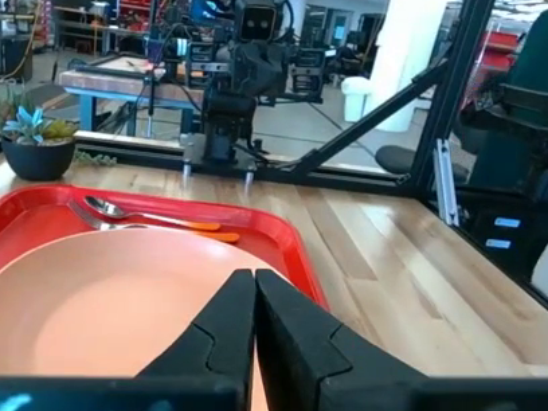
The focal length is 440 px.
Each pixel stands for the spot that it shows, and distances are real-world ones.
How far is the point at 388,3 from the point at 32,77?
3795 millimetres

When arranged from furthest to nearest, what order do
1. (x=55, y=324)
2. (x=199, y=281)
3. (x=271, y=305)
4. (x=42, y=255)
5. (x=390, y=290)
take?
(x=390, y=290), (x=199, y=281), (x=42, y=255), (x=55, y=324), (x=271, y=305)

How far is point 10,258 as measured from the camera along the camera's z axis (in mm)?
398

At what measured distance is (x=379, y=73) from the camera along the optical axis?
4479 millimetres

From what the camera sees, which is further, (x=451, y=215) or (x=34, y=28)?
(x=34, y=28)

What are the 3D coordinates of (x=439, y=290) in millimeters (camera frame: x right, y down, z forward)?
(184, 97, 514)

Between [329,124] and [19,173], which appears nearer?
[19,173]

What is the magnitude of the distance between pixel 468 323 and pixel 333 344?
444 mm

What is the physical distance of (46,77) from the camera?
4.57 m

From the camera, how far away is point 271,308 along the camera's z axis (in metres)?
0.09

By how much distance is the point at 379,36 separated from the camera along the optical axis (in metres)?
4.45

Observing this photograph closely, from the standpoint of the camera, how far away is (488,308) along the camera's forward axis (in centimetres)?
49.6

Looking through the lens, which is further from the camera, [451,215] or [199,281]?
[451,215]

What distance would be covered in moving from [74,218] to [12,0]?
505.0 cm

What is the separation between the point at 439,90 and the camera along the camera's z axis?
77.1 cm

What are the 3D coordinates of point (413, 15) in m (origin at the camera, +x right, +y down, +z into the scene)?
(1.262, -1.754, 4.233)

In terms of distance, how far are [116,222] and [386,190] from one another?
496mm

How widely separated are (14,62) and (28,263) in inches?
204.44

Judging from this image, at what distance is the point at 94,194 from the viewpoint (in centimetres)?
54.2

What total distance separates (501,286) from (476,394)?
1.896 feet

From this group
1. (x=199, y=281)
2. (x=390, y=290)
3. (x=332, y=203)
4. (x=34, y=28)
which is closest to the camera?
(x=199, y=281)

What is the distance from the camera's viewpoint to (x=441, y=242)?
2.135 ft

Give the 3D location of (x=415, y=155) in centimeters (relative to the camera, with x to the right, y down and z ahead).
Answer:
(24.8, -8.9, 81.6)
